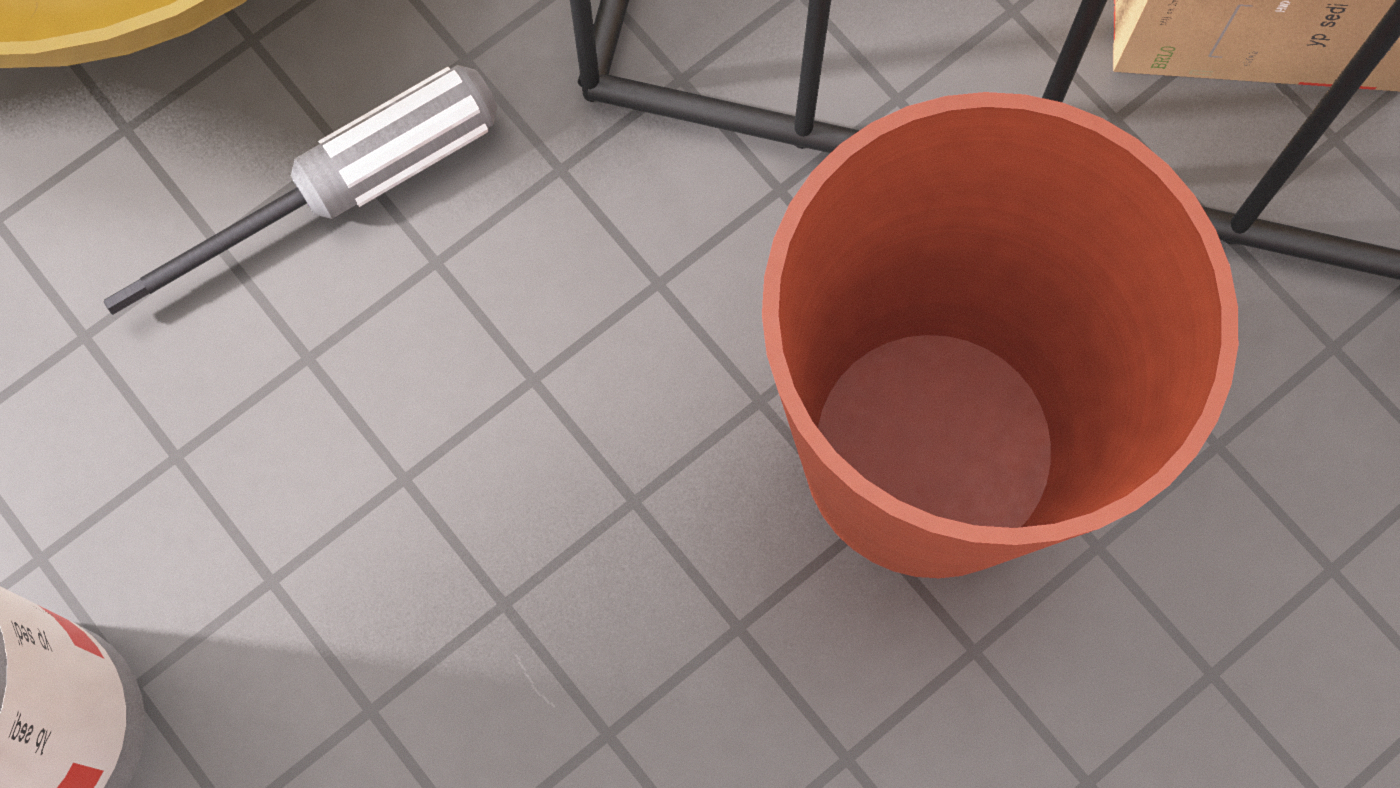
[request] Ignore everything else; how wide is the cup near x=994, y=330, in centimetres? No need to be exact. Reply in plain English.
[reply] Approximately 9 cm.
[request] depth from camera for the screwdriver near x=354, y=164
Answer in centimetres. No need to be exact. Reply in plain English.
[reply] 44 cm or so.
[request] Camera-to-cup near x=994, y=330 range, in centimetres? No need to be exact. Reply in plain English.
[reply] Somewhere near 43 cm.
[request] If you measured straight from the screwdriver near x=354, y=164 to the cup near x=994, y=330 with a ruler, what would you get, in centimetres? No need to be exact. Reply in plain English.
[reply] I'd say 15 cm.
